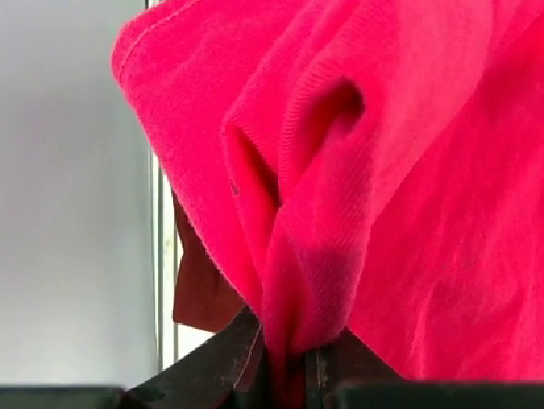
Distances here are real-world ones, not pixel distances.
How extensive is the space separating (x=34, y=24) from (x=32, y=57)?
2.2 cm

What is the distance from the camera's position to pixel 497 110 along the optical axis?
213 millimetres

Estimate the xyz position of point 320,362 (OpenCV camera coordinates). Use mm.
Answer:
(8, 27, 88)

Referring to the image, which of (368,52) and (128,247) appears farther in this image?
(128,247)

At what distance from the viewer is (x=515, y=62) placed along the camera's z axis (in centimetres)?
21.1

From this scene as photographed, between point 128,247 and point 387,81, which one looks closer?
point 387,81

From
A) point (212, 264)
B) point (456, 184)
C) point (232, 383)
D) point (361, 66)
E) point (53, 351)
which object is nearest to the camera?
point (232, 383)

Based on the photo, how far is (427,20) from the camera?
127 millimetres

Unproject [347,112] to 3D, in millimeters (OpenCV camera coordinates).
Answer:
(15, -19, 106)

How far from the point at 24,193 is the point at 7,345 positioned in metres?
0.101

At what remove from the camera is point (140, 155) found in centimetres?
44.8

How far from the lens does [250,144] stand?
0.114 metres

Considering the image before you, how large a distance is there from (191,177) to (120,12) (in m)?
0.341

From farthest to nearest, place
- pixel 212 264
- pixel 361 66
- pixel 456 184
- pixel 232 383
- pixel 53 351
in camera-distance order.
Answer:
pixel 53 351, pixel 212 264, pixel 456 184, pixel 361 66, pixel 232 383

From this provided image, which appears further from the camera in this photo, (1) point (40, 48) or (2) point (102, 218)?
(2) point (102, 218)

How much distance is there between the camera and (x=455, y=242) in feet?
0.718

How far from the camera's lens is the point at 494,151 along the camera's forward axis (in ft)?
0.711

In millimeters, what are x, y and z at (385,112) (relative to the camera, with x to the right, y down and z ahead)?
(23, -19, 104)

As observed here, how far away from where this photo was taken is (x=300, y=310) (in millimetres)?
98

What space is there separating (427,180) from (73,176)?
27.9cm

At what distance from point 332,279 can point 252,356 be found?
0.068ft

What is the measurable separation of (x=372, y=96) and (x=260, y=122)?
0.025 metres

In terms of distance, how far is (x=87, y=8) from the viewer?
396mm
